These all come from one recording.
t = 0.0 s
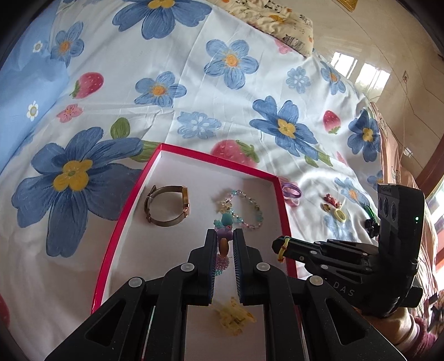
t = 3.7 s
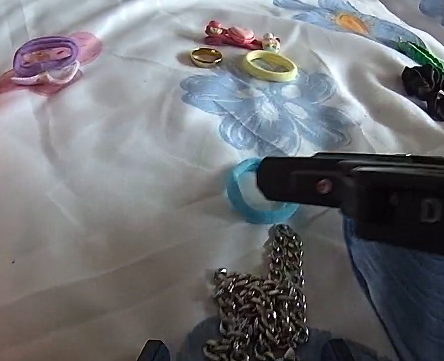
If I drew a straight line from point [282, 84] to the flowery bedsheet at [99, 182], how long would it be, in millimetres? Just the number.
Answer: 142
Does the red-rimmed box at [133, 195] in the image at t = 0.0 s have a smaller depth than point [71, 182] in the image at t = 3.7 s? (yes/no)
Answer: no
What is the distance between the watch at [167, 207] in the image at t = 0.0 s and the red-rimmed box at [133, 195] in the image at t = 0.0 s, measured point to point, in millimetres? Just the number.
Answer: 50
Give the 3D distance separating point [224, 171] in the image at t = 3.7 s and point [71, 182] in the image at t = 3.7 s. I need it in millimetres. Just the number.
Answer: 72
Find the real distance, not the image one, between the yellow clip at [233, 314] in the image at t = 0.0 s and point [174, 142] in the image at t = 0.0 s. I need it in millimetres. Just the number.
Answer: 335
